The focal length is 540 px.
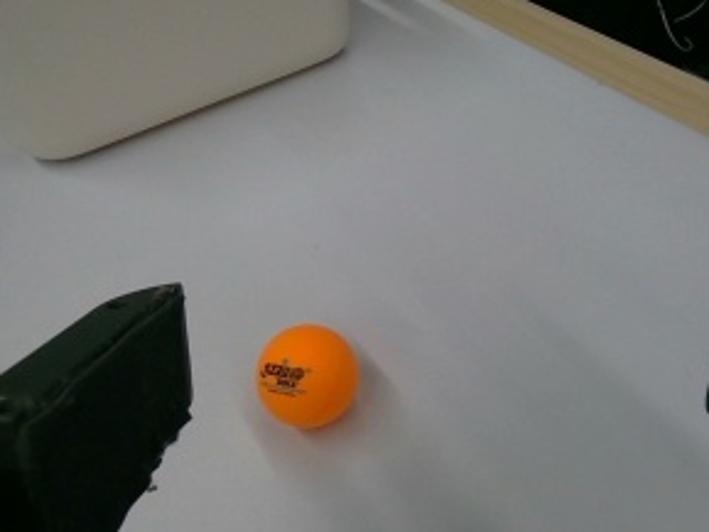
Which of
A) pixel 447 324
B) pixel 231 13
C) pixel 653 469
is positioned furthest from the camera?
pixel 231 13

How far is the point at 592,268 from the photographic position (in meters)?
0.262

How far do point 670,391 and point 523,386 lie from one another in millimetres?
62

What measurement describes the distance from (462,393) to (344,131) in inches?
7.75

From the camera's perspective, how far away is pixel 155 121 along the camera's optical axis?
13.88 inches

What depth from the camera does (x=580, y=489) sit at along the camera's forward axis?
7.72 inches

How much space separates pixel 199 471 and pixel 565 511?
0.461 feet

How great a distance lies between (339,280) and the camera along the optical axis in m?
0.270

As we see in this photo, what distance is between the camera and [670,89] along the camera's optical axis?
0.395 meters

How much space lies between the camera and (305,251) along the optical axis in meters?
0.285

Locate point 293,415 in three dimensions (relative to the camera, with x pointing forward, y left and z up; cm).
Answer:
(19.8, 2.2, -5.5)

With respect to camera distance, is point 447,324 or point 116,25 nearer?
point 447,324

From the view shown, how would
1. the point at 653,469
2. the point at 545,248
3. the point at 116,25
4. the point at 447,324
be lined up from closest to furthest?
the point at 653,469 → the point at 447,324 → the point at 545,248 → the point at 116,25

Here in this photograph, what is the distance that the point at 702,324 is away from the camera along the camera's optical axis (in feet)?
0.775

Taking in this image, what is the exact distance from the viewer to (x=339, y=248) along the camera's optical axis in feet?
0.931

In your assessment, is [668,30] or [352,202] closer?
[352,202]

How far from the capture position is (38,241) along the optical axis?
0.305 m

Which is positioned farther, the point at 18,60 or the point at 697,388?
the point at 18,60

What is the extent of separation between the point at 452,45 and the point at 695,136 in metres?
0.190

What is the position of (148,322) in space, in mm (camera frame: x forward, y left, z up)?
(79, 29, -8)

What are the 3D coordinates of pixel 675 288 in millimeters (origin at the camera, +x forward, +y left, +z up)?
(250, -158, -11)

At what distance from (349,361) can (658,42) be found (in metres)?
1.539

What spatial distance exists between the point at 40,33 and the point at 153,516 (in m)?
0.244
